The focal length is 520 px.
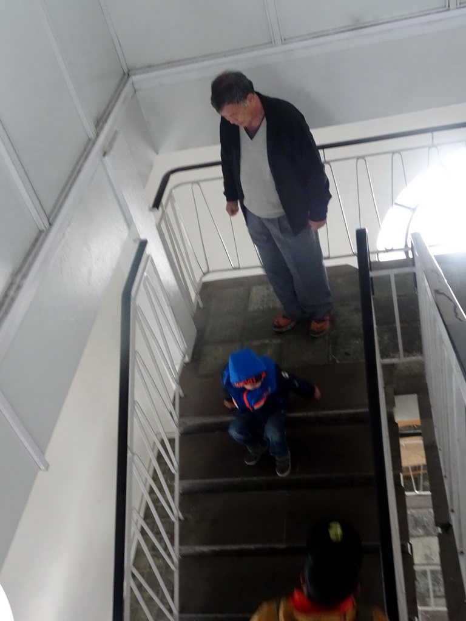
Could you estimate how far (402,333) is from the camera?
3.13 m

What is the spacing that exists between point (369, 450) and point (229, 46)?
2.43 metres

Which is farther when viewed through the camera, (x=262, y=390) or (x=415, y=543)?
(x=415, y=543)

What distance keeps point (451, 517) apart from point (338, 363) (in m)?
1.06

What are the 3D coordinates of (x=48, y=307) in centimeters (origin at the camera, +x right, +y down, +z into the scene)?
(-72, -1, 204)

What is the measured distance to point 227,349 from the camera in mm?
3309

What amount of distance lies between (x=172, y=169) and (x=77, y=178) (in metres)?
1.07

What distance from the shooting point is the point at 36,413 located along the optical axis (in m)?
1.90

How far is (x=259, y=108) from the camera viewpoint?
2299 millimetres

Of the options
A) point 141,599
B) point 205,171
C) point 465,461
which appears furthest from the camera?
point 205,171

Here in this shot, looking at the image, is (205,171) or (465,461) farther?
(205,171)

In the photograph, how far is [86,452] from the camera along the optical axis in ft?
11.4

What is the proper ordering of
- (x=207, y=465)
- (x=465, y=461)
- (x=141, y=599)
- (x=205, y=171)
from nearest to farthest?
(x=465, y=461) < (x=141, y=599) < (x=207, y=465) < (x=205, y=171)

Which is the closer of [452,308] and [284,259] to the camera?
[452,308]

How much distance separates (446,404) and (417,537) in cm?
399

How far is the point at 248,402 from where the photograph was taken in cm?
253

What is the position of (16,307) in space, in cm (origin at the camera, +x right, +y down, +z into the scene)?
(-75, -1, 180)

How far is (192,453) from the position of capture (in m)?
2.98

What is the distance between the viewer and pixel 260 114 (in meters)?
2.32

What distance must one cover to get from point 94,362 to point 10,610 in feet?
6.51

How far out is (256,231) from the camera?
284 centimetres

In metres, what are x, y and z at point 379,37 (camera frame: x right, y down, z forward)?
(0.85, -1.57, 3.01)

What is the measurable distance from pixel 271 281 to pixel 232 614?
5.76ft
